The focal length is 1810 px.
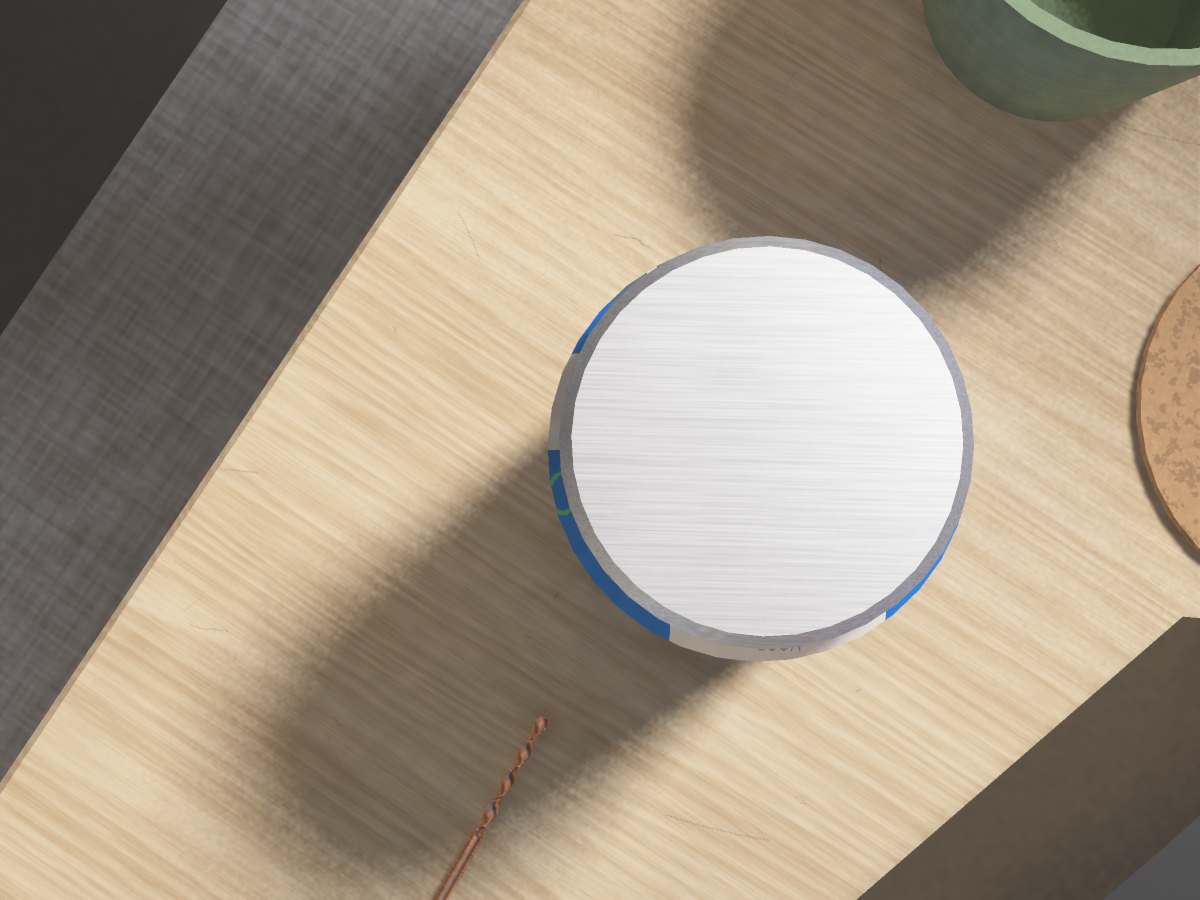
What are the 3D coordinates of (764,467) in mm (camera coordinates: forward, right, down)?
(272, 25, 3)

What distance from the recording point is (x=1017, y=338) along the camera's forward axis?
1.340ft

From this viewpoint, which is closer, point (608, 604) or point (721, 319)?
point (721, 319)

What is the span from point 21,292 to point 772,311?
1016 millimetres

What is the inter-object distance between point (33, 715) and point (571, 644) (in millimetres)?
877

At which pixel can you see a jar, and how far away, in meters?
(761, 448), 0.272 meters

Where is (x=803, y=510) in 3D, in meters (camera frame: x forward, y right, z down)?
(0.271, 0.031, 0.009)

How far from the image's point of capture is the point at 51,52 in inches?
40.83

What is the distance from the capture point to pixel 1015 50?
348mm

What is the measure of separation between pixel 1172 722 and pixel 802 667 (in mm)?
91

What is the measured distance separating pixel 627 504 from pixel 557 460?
0.076ft

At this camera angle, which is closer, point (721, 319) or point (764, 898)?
point (721, 319)

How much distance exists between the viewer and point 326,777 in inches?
15.98

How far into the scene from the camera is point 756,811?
40.3 cm

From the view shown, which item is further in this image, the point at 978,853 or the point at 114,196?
the point at 114,196

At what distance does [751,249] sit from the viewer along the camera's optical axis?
0.274m

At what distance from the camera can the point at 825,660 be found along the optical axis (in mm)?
405

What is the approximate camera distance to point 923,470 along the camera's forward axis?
271 mm
